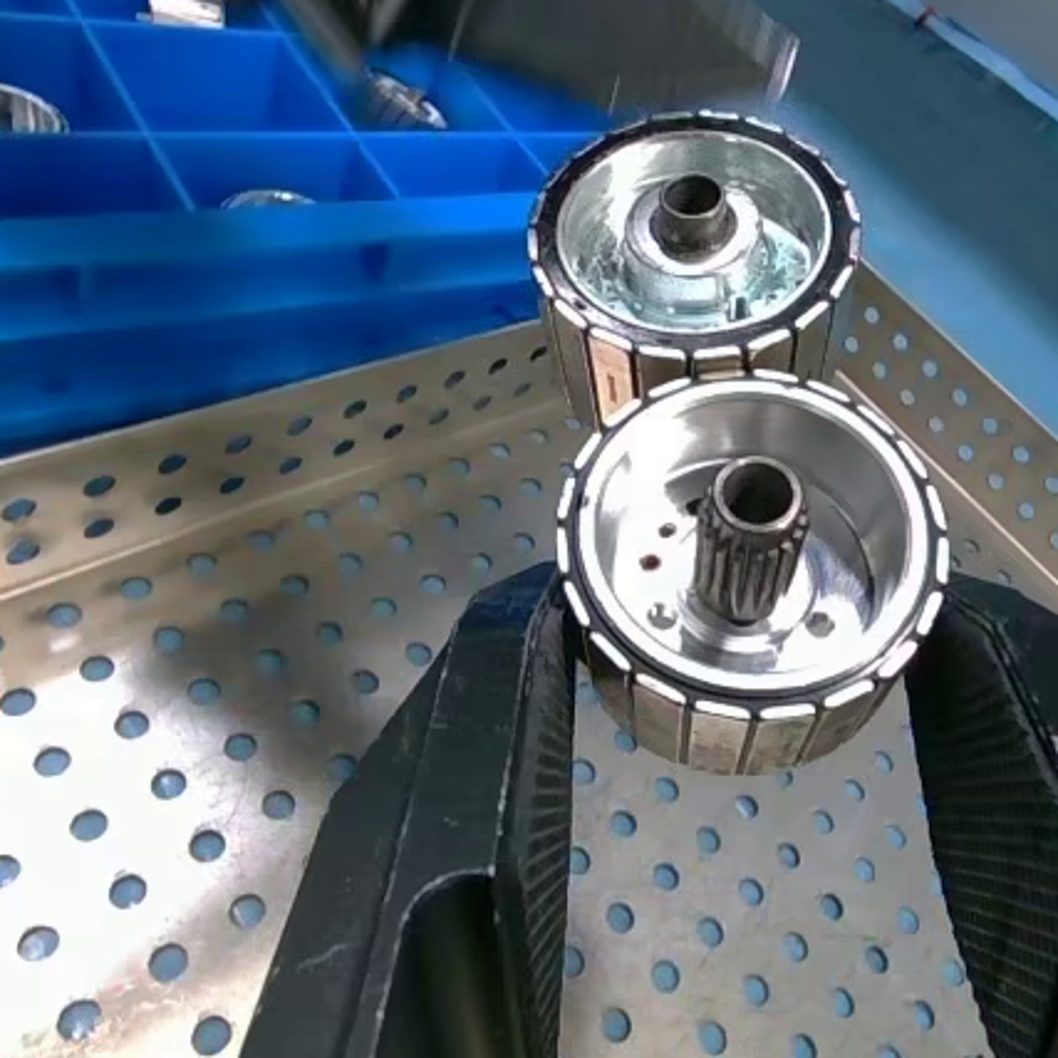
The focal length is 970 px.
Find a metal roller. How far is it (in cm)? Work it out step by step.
Location: (751, 571)
Opposite edges: (735, 379), (775, 768)
Apparent span = √((775 - 735)² + (768 - 379)²) = 391 px
Actual span ≈ 3.7 cm
Depth = focal length × actual span / apparent span = 970 × 3.7 / 391 = 9.2 cm
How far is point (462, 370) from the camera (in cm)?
24.9
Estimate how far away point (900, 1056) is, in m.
0.200
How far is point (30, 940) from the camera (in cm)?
15.9
